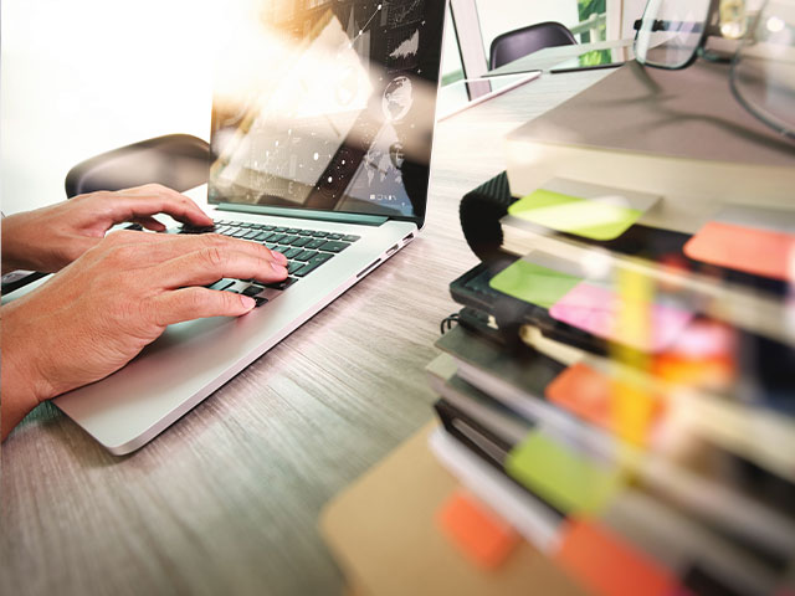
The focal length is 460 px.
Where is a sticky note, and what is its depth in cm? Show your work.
Location: (632, 334)
Opposite edges: (631, 442), (635, 271)
Size in the image = √((635 - 631)² + (442 - 271)²) = 171 px
Actual size ≈ 5.7 cm
Distance = focal length · actual size / size in the image = 460 · 5.7 / 171 = 15.3 cm
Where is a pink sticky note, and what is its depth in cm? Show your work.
Location: (606, 317)
Opposite edges: (555, 303), (681, 332)
Size in the image = √((681 - 555)² + (332 - 303)²) = 129 px
Actual size ≈ 4.7 cm
Distance = focal length · actual size / size in the image = 460 · 4.7 / 129 = 16.8 cm
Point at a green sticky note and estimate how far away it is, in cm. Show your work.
Location: (583, 209)
Opposite edges: (508, 207), (650, 207)
Size in the image = 650 - 508 = 142 px
Actual size ≈ 5.9 cm
Distance = focal length · actual size / size in the image = 460 · 5.9 / 142 = 19.1 cm
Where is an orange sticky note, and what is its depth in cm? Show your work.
Location: (596, 396)
Opposite edges: (547, 385), (661, 411)
Size in the image = √((661 - 547)² + (411 - 385)²) = 117 px
Actual size ≈ 4.0 cm
Distance = focal length · actual size / size in the image = 460 · 4.0 / 117 = 15.7 cm
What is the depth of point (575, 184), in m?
0.200
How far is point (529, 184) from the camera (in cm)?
20.9
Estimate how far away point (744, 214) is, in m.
0.166
